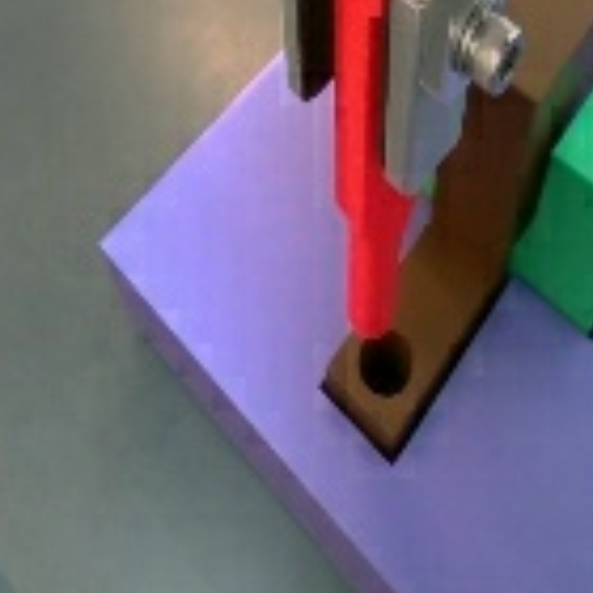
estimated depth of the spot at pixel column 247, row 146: 0.28 m.
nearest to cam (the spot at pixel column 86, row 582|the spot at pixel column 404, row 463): The spot at pixel column 404, row 463.
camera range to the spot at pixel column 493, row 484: 0.22 m.
